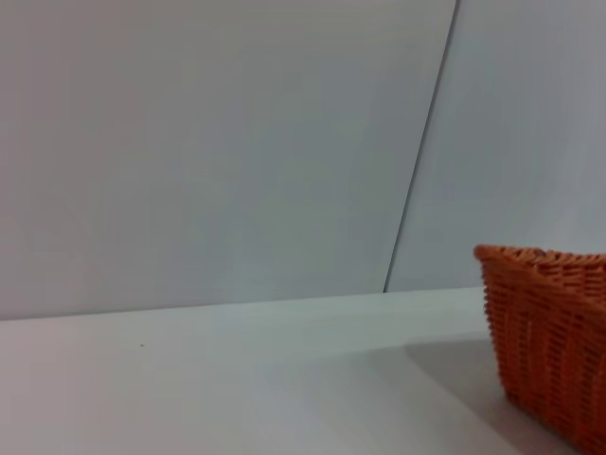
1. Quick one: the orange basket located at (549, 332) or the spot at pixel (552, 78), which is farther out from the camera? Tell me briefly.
The spot at pixel (552, 78), it's more distant.
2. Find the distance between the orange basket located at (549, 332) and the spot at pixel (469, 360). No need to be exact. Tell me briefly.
I get 0.14 m.
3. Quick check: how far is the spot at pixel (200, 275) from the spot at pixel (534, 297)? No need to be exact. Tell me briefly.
I'd say 0.27 m.
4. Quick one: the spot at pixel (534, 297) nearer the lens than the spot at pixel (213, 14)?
Yep.
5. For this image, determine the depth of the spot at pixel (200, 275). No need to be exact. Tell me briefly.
I'd say 0.50 m.
